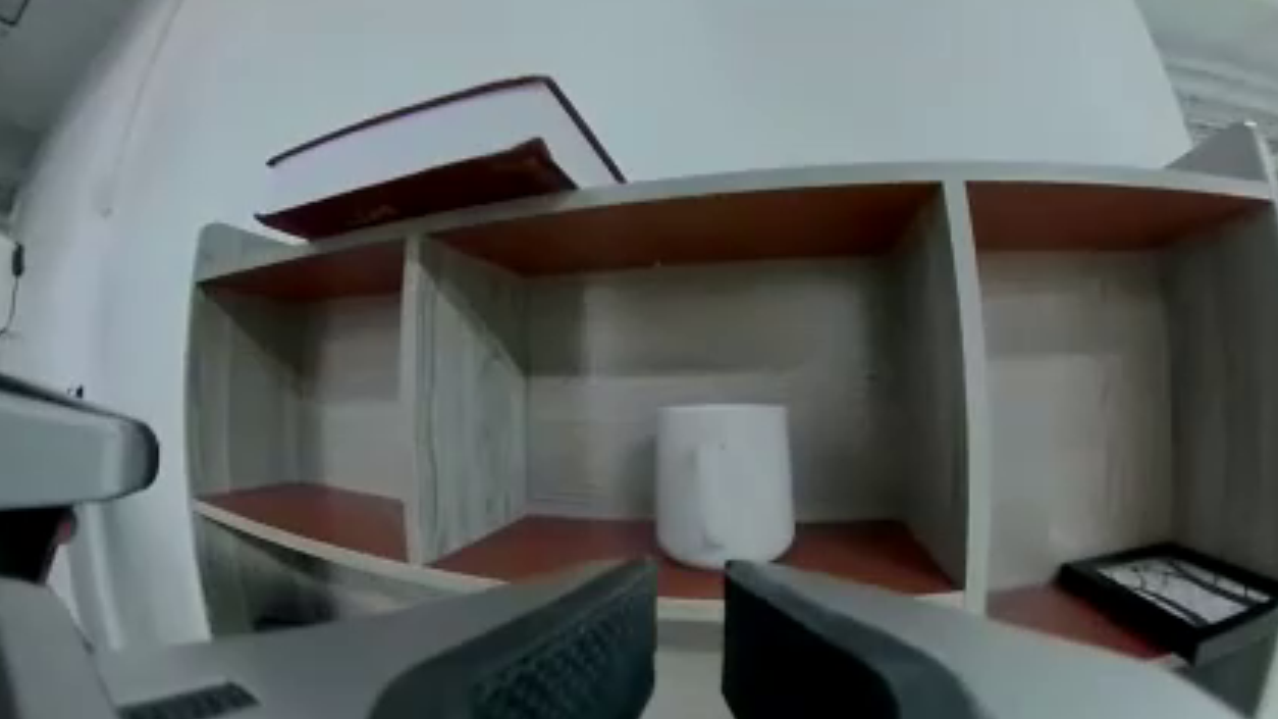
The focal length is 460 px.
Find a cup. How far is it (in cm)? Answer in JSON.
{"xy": [723, 478], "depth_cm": 23.6}
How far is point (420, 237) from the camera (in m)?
0.254
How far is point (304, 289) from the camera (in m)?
0.361
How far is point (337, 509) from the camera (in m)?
0.328
